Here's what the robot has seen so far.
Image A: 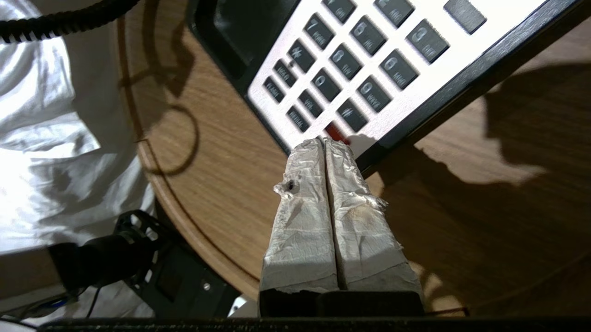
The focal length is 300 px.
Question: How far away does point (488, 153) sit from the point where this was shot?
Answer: 143 millimetres

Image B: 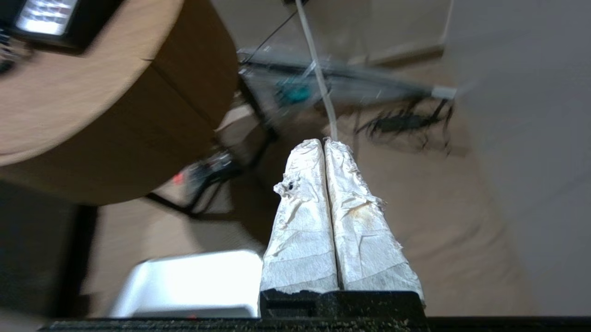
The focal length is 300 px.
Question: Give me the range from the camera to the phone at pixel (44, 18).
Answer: 353 millimetres

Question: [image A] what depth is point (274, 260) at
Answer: 77 millimetres

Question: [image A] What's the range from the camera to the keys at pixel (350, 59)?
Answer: 137 millimetres

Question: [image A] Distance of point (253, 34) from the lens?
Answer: 185 millimetres

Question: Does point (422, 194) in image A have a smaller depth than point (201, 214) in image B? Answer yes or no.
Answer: yes

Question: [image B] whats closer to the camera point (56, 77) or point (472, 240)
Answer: point (56, 77)

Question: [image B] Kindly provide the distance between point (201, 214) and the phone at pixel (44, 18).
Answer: 641 millimetres

